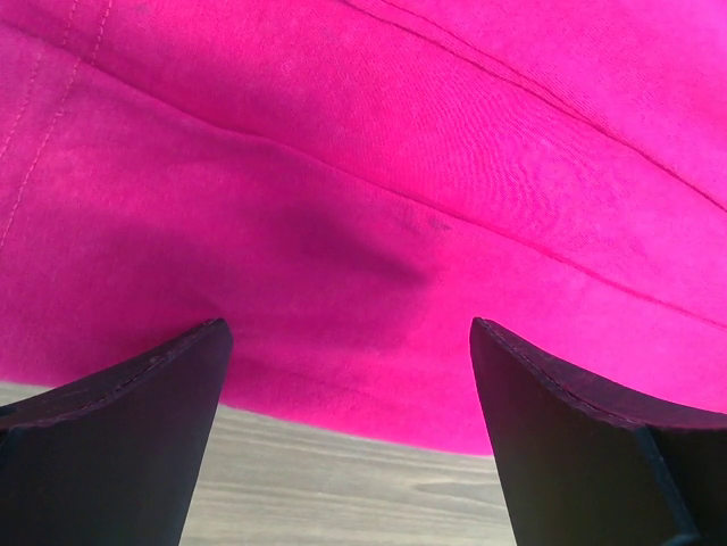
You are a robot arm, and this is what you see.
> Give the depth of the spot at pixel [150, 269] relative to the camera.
~13.7cm
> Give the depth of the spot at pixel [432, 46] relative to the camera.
~13.4cm
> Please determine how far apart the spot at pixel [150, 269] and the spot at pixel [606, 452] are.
~12.9cm
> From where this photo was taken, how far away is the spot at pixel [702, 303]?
~22.6cm
